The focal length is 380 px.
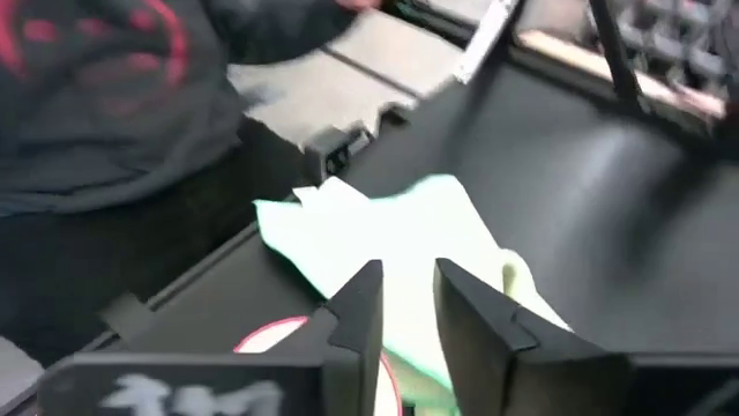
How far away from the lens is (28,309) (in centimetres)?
49.2

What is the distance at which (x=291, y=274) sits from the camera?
0.315 metres

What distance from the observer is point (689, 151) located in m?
0.507

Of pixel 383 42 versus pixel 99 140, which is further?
pixel 383 42

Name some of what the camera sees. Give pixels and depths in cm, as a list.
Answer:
- dark garment [105, 93]: 47.1 cm

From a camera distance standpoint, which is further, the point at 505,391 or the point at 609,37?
the point at 609,37

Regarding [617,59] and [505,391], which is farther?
[617,59]

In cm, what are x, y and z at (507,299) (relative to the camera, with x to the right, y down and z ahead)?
(2.8, 1.9, 7.8)

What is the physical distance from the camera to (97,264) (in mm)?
511

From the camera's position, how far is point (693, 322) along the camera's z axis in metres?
0.331

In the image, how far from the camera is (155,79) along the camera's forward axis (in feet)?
1.680

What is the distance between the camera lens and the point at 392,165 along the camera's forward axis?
41.7cm

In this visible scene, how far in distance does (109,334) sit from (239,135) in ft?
1.641

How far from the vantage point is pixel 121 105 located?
491 millimetres

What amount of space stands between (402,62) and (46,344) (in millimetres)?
2057

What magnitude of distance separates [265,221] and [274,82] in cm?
72.0

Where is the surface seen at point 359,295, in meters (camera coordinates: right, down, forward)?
(-0.002, 0.018, 0.079)

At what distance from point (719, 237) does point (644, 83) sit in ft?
0.867
